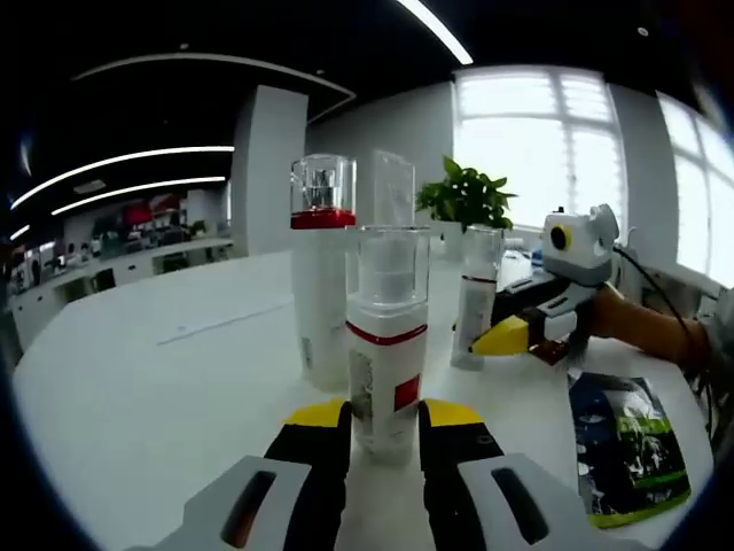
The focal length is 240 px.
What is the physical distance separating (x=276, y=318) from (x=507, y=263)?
0.76 meters

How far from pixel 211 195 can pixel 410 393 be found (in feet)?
17.15

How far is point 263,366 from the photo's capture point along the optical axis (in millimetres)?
195

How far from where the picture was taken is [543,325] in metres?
0.16

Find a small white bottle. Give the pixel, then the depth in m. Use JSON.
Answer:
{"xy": [475, 297], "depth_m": 0.181}

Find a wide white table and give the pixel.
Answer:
(149, 390)

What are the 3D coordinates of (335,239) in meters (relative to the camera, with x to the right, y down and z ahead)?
(-0.027, -0.032, 0.149)

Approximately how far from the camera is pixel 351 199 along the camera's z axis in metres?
0.16

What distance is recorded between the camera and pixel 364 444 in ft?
0.37

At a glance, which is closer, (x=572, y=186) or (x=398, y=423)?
(x=398, y=423)

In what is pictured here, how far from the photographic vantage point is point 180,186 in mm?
3161

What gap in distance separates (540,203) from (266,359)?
91.68 inches

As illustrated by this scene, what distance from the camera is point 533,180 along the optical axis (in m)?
1.70

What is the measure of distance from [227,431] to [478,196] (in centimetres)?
88.8

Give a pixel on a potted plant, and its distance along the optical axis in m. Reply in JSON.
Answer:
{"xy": [465, 194], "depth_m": 0.778}

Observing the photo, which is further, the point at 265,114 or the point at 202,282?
the point at 265,114

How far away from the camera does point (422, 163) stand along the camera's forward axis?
7.710 ft

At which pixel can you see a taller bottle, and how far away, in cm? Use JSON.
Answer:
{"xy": [321, 276], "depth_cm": 15.2}

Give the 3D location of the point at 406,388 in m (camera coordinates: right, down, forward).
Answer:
(0.013, 0.044, 0.102)

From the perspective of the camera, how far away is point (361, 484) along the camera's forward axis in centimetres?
9.4

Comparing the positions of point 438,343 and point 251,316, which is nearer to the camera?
point 438,343
